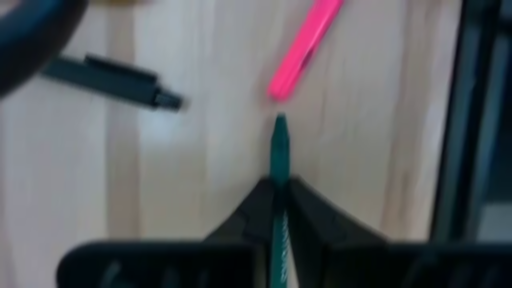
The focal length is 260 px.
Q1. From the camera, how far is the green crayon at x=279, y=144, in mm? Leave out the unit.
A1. 95

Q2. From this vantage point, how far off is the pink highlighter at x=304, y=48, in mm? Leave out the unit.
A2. 89

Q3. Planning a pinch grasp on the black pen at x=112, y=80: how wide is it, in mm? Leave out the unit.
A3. 13

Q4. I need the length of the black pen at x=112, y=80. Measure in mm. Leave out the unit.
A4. 50

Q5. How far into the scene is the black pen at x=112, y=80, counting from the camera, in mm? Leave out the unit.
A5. 93

